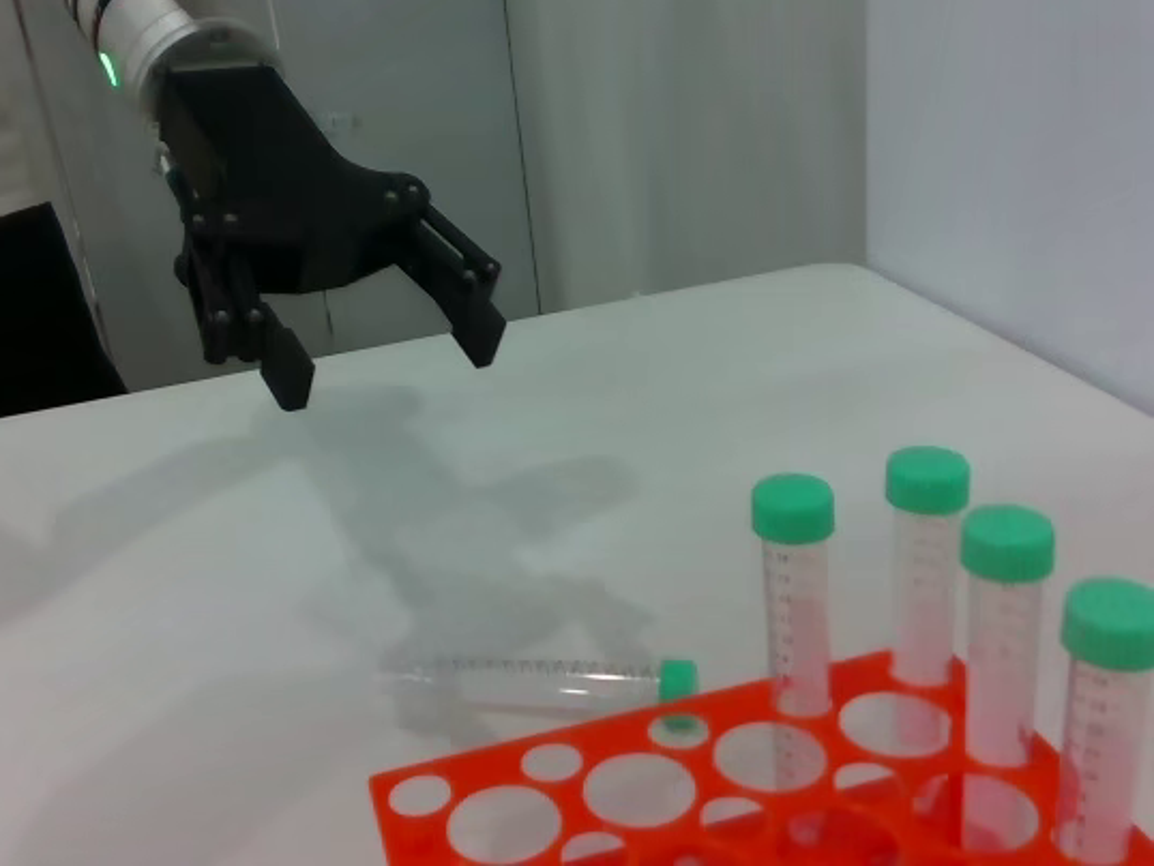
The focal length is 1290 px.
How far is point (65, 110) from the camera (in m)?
1.744
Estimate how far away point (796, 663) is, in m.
0.365
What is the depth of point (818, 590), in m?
0.355
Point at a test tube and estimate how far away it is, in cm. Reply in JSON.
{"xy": [794, 502], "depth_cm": 34.7}
